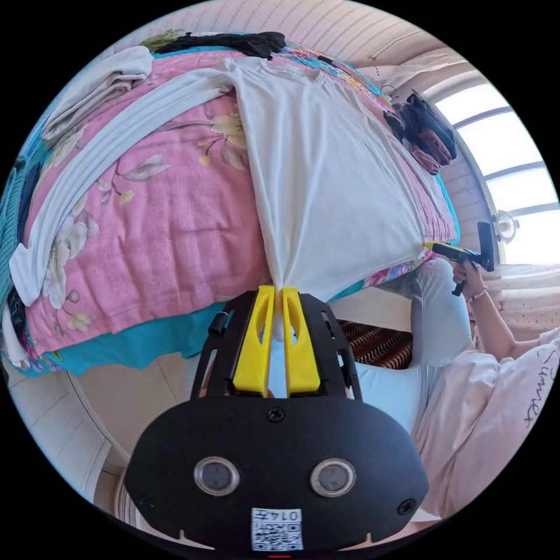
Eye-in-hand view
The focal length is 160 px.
How far away does the point at (309, 188) sit from the point where this was shot?
Options: 4.5 centimetres | 9.1 centimetres | 18.7 centimetres | 38.4 centimetres
18.7 centimetres
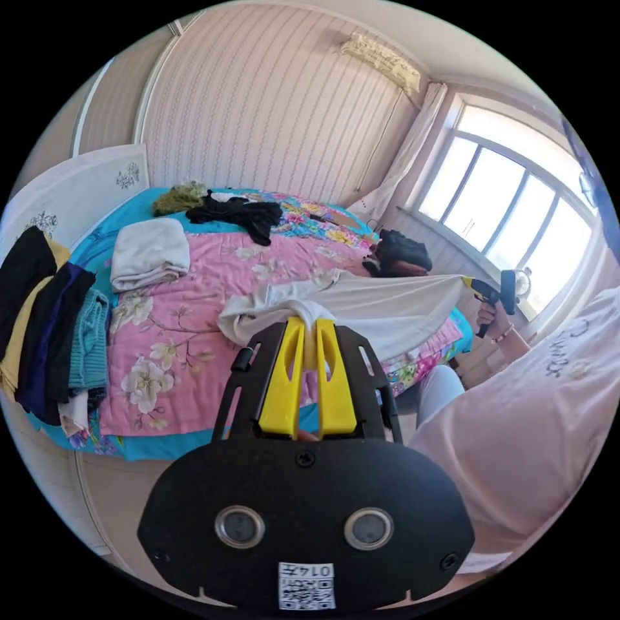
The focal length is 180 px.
How far away does the point at (377, 239) sit from the point where this was shot?
Options: 48.0 centimetres | 81.1 centimetres | 137.1 centimetres
137.1 centimetres
